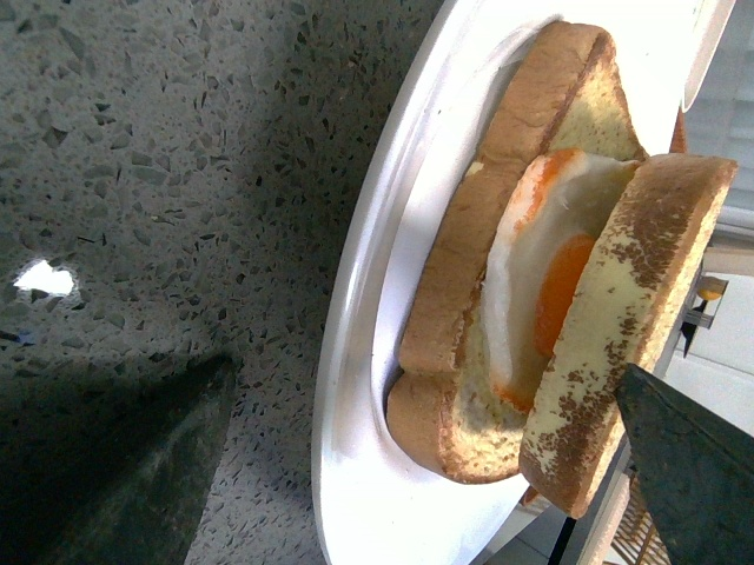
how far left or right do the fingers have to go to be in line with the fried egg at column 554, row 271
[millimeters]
36 mm to the right
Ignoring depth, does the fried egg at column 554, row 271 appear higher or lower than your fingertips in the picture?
higher
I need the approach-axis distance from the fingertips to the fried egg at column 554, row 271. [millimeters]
30 mm
